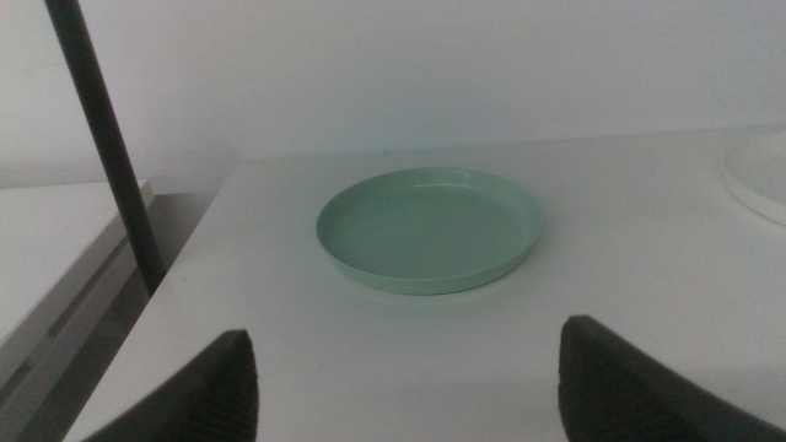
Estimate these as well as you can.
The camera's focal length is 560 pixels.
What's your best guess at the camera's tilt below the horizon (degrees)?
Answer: about 29 deg
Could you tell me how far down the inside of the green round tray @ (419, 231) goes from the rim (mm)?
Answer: about 17 mm
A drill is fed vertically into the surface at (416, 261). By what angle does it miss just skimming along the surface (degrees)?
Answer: about 90 deg
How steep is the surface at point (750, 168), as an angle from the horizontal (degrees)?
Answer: about 1 deg
